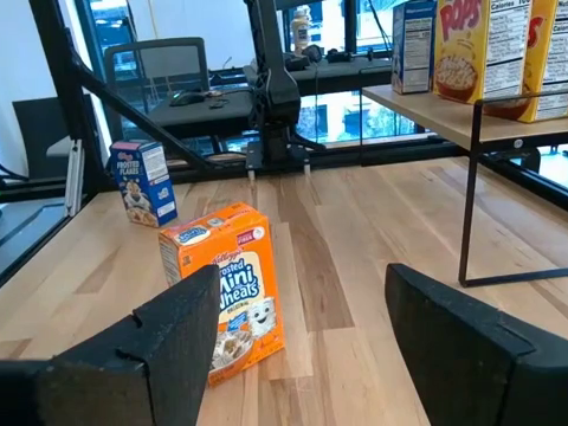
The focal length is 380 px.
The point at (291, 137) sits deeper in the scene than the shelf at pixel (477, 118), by 45 centimetres.
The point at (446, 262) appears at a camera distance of 43 centimetres.
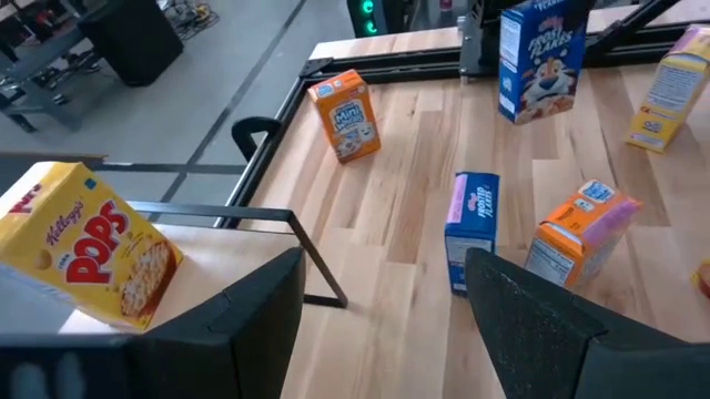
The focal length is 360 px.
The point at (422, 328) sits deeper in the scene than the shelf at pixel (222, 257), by 7 centimetres.
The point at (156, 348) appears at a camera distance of 4 centimetres.
